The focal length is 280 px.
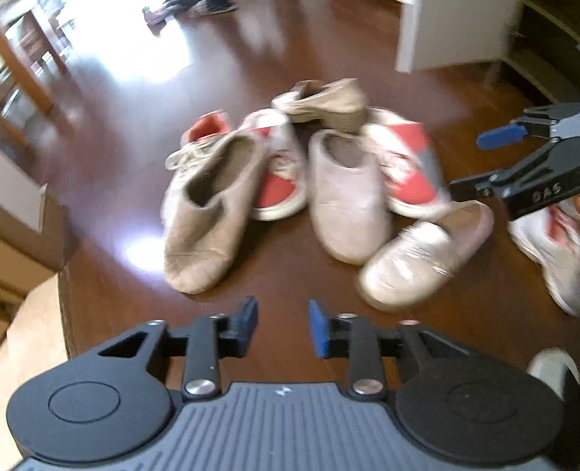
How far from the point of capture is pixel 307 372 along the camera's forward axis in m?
0.347

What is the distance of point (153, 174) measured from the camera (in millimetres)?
554

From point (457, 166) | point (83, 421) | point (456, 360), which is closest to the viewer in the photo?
point (83, 421)

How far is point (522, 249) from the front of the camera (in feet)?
1.218

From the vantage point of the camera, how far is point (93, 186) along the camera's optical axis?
0.576m

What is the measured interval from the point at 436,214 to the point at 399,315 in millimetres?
160

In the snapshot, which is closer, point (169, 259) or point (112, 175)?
point (169, 259)

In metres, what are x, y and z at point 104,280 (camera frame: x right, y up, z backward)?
(-0.354, -0.084, -0.451)

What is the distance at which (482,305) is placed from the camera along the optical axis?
34.9 cm

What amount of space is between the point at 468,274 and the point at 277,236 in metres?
0.311

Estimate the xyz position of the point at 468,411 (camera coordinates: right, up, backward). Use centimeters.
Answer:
(4.0, -3.9, -4.5)

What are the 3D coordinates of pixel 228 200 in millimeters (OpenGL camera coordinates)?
(-87, 50, -396)

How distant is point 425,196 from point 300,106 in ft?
0.869

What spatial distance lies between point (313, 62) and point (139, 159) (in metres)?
0.530

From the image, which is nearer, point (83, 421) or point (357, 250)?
point (83, 421)

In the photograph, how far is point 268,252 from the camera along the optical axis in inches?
17.15

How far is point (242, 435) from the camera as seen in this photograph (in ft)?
0.148

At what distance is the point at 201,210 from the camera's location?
0.377 m

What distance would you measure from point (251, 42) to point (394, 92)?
21.10 inches

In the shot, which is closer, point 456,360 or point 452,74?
point 456,360

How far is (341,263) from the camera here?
413 millimetres

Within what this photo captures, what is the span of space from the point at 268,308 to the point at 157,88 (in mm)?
777

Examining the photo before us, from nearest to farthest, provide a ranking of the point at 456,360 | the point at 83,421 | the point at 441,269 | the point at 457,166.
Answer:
the point at 83,421 → the point at 456,360 → the point at 441,269 → the point at 457,166
